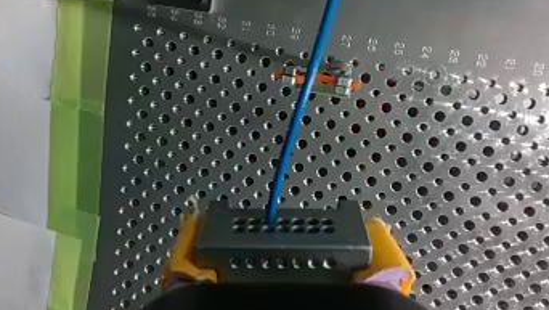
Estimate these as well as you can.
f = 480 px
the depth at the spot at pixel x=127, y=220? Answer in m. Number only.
0.44
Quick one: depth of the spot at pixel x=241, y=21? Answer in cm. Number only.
39
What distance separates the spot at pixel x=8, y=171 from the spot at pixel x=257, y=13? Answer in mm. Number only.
274
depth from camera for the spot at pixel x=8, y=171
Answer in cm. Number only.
45
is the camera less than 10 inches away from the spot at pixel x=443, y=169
no
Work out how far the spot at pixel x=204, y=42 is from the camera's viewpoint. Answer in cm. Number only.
39
